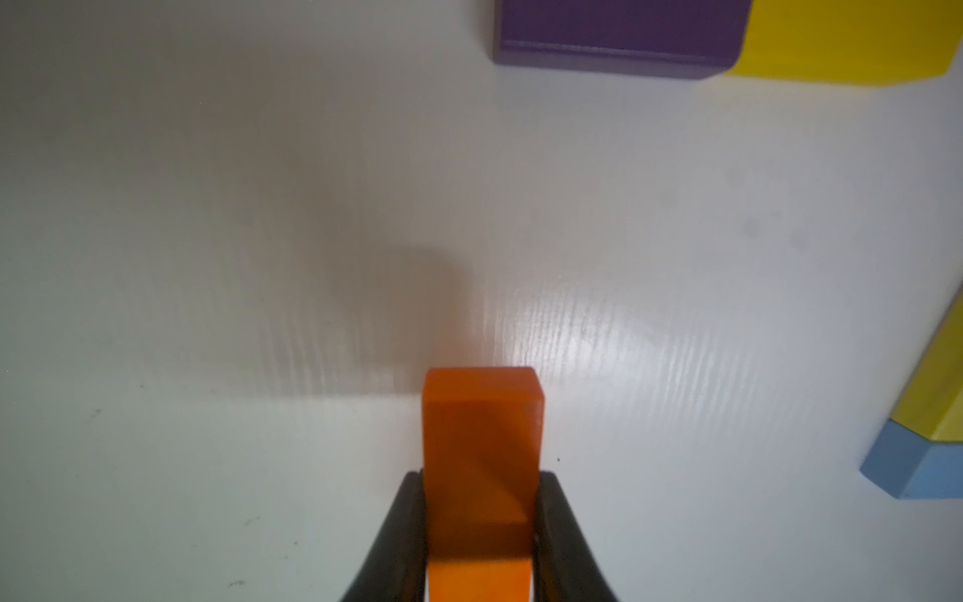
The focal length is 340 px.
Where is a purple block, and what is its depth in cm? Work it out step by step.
Position in the image: (667, 38)
Edge pixels: (495, 39), (743, 39)
Apparent size = 743 - 495 = 248 px
Physical size ~ 6.0 cm
Distance from the camera = focal length * physical size / apparent size = 340 * 6.0 / 248 = 8.2 cm
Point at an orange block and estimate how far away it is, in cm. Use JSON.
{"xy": [483, 406], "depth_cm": 7.3}
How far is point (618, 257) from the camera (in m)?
0.108
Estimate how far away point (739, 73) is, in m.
0.092
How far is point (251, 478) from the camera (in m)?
0.127
